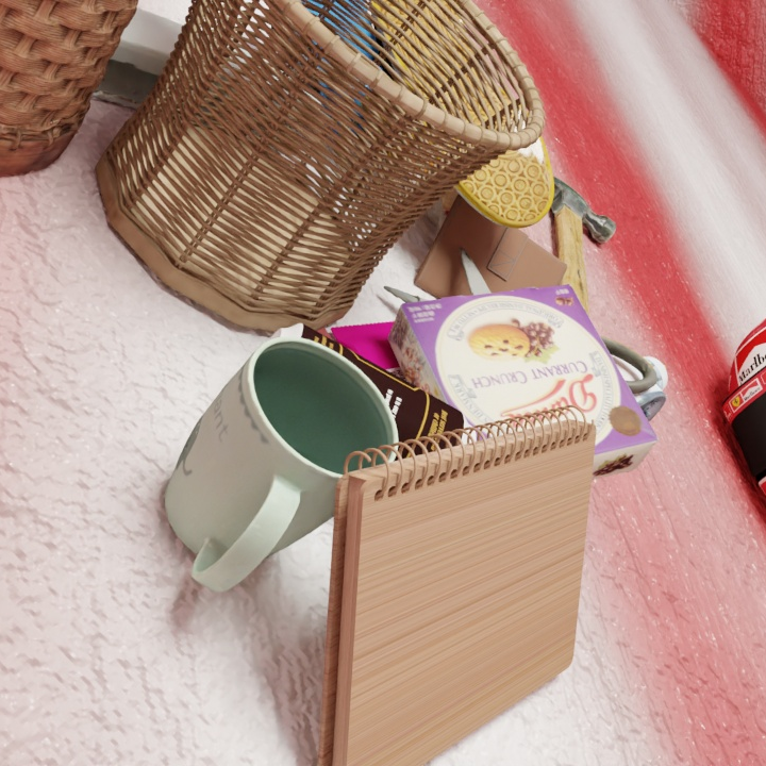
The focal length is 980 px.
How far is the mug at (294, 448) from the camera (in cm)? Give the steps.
Edges: (365, 375), (192, 575)
Physical size across the view ≈ 12.8 cm
Apparent size = √((365 − 192)² + (575 − 375)²) = 264 px
Depth = focal length × physical size ÷ apparent size = 980 × 12.8 ÷ 264 = 47.5 cm
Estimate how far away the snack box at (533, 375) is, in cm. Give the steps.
Edges: (390, 330), (654, 433)
Physical size across the view ≈ 19.7 cm
Apparent size = √((654 − 390)² + (433 − 330)²) = 283 px
Depth = focal length × physical size ÷ apparent size = 980 × 19.7 ÷ 283 = 68.2 cm
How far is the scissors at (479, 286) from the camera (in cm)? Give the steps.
Edges: (386, 286), (649, 391)
Physical size across the view ≈ 21.3 cm
Apparent size = √((649 − 386)² + (391 − 286)²) = 283 px
Depth = focal length × physical size ÷ apparent size = 980 × 21.3 ÷ 283 = 73.8 cm
